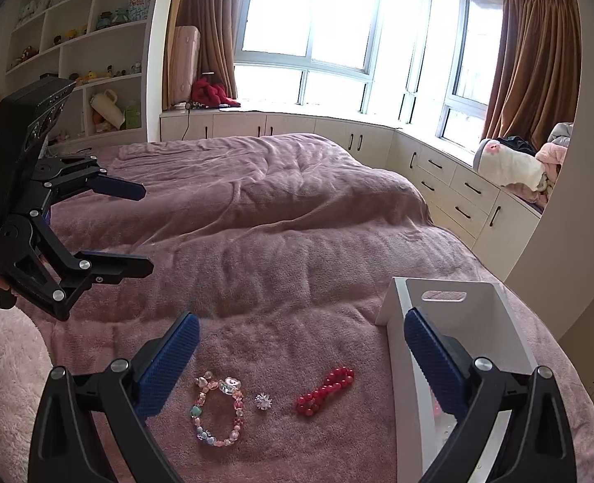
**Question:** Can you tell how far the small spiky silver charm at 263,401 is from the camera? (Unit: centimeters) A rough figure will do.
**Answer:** Around 25 cm.

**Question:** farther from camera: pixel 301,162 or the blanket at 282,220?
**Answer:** Pixel 301,162.

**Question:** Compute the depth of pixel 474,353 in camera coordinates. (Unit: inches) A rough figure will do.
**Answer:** Around 12 in.

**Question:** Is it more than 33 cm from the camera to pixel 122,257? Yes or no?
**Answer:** No.

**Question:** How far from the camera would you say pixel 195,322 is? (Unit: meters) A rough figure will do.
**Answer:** Around 0.11 m.

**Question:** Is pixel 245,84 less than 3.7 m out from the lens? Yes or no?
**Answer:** Yes.

